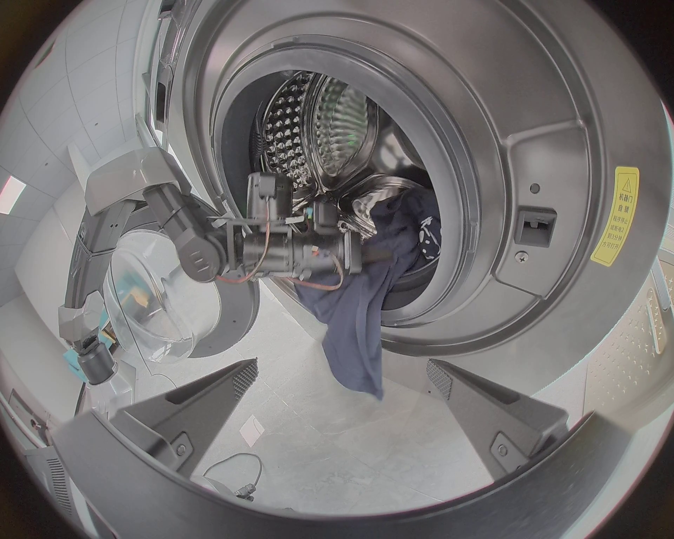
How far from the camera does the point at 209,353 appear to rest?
16.20 inches

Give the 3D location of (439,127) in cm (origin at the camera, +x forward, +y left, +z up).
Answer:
(6.6, -4.8, 6.7)

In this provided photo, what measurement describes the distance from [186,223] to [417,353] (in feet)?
1.111

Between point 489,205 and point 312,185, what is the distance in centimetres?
51.5

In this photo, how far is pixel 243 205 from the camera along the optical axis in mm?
265

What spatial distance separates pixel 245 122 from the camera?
16.9 cm

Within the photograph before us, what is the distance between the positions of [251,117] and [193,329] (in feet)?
1.201

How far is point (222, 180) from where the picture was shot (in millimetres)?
218

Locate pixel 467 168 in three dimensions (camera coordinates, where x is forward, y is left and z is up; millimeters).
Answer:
(72, -64, 49)

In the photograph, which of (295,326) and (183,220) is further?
(295,326)

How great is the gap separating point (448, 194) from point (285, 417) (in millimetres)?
664

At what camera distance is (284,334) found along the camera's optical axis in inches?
29.02

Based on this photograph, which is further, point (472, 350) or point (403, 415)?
point (403, 415)

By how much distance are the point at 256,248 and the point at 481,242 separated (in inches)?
8.26

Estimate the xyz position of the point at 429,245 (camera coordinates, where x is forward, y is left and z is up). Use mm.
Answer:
(262, -141, 36)

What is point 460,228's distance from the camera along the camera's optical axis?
3.68 inches

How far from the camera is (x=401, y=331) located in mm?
224

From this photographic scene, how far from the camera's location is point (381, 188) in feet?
1.315

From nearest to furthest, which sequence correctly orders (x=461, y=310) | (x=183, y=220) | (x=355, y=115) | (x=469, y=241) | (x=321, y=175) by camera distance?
(x=469, y=241) < (x=461, y=310) < (x=183, y=220) < (x=355, y=115) < (x=321, y=175)

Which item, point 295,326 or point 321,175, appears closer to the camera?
point 321,175

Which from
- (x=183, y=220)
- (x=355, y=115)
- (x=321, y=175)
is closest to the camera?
(x=183, y=220)

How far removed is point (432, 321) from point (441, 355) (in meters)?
0.069

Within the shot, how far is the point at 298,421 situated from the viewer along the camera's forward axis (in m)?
0.435
